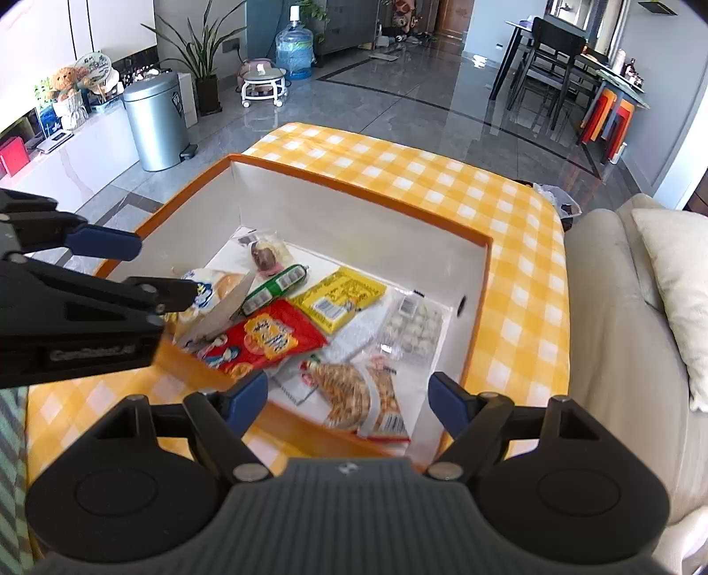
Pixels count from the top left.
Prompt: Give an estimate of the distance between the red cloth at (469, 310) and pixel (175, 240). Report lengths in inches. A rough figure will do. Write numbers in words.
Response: not visible

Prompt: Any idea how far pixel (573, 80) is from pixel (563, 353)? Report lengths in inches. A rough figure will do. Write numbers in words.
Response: one hundred twenty-seven inches

